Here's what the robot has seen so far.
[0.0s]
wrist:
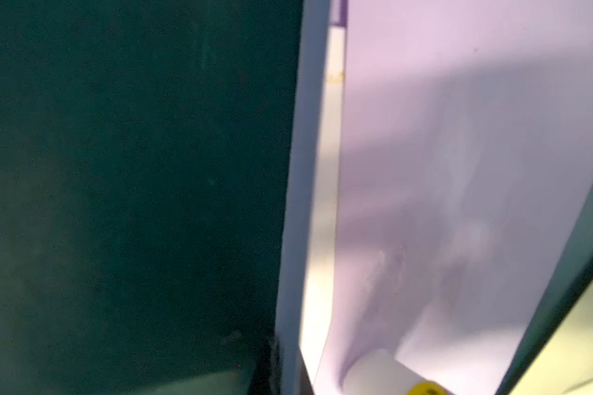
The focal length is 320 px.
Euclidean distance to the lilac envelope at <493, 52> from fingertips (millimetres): 94
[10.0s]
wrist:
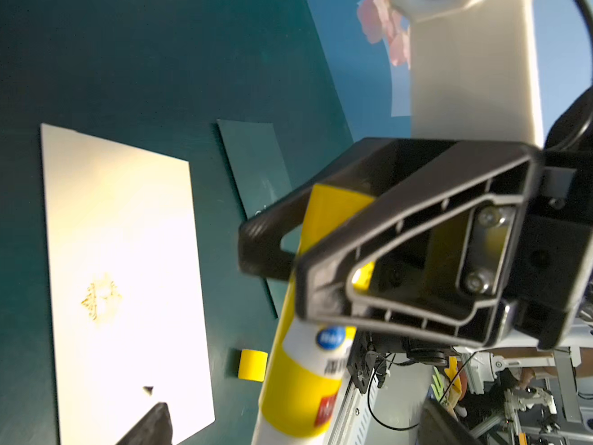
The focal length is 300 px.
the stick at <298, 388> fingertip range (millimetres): 3
